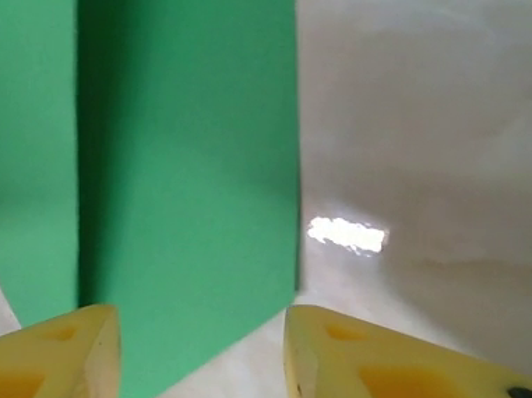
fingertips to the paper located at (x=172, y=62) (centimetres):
5.7
